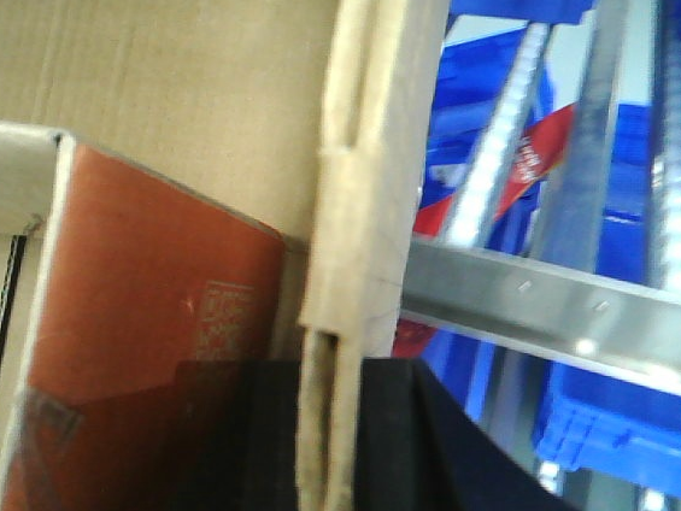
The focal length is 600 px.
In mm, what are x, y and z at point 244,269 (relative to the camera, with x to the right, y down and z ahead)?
(-23, 3, 138)

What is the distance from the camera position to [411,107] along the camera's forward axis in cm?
12.7

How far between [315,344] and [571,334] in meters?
0.408

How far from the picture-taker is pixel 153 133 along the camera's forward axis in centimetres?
28.7

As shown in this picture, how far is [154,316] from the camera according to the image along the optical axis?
3.96 inches

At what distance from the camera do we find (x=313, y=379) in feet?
0.260

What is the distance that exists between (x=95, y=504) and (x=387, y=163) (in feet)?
0.237

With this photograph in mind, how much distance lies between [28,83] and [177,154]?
0.286ft

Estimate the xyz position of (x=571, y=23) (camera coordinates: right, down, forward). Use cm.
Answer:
(30.2, -30.3, 78.0)

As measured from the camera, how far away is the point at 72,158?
7.9 centimetres

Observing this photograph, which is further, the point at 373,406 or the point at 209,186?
the point at 209,186

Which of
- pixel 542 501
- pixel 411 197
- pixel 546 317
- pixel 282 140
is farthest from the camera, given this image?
pixel 546 317

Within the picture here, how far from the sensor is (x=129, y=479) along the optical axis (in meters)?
0.104

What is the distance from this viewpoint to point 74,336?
82 mm

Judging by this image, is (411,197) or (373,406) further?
(411,197)

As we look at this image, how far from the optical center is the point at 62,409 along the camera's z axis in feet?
0.273

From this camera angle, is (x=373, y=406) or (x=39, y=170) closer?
(x=373, y=406)

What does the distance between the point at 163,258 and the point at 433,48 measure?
0.118 m

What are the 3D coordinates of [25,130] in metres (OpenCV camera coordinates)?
(-0.049, -0.019, 0.091)

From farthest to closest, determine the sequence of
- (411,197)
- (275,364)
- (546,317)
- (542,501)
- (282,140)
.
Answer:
(546,317)
(282,140)
(411,197)
(275,364)
(542,501)

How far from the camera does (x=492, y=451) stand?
82 mm

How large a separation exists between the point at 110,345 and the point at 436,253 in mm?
375
